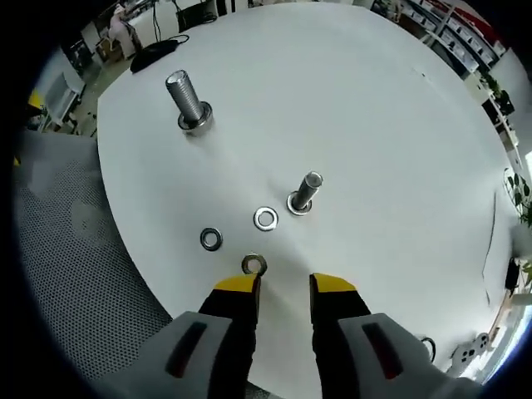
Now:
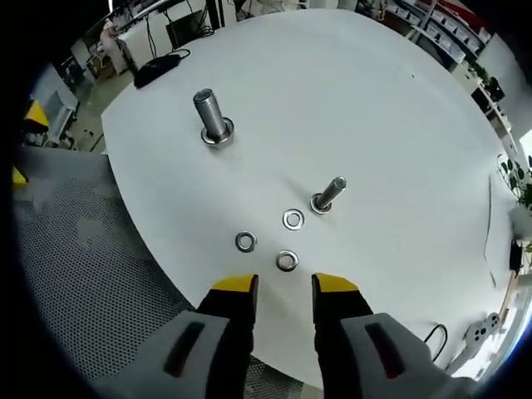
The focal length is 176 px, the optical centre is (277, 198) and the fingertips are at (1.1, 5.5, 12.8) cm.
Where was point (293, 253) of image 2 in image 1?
[261, 257]
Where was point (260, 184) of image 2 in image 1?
[234, 176]
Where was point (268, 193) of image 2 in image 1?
[241, 186]
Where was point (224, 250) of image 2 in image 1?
[189, 246]
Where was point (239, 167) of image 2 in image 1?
[216, 157]
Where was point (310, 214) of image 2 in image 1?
[285, 213]
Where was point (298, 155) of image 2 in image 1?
[281, 146]
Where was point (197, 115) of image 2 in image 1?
[171, 99]
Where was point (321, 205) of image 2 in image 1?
[298, 205]
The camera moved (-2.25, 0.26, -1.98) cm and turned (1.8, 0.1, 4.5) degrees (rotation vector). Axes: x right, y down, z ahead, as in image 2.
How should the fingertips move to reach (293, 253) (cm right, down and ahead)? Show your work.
Same point in image 1: (261, 257)
Lens distortion: small
Corrected for the turn = (261, 257) rotated by (-1.8, -0.1, -4.5) degrees = (265, 264)
Shift in x = 265 - 293 = -28 px
Pixels from centre = 265 - 277 = -12 px
Depth = (focal length * move right - pixels from centre * move ahead) / shift = (176 * (-2.25) - (-12) * (-1.98)) / (-28) = (-396 - 23.76) / (-28) = -419.76 / (-28) = 15.0 cm
Right of the camera: about 1.4 cm
Down from the camera: about 4.9 cm
From the fingertips = (right, down, depth) - fingertips = (1.4, 4.9, 15.0) - (1.1, 5.5, 12.8) = (0.3, -0.6, 2.2) cm
If I closed now, would that point be between the fingertips? no
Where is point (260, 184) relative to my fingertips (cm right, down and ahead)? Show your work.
Same point in image 1: (234, 176)
Lens distortion: small
Corrected for the turn = (234, 176) rotated by (-1.8, -0.1, -4.5) degrees = (232, 185)
Shift in x = 232 - 260 = -28 px
Pixels from centre = 232 - 277 = -45 px
Depth = (focal length * move right - pixels from centre * move ahead) / shift = (176 * (-2.25) - (-45) * (-1.98)) / (-28) = (-396 - 89.1) / (-28) = -485.1 / (-28) = 17.3 cm
Right of the camera = (x - centre x) * depth / focal length = (260 - 277) * 17.3 / 176 = -1.7 cm
Down from the camera = (y - centre y) * depth / focal length = (184 - 198) * 17.3 / 176 = -1.4 cm
From the fingertips = (right, down, depth) - fingertips = (-1.7, -1.4, 17.3) - (1.1, 5.5, 12.8) = (-2.8, -6.9, 4.5) cm
If I closed now, would that point be between the fingertips? no
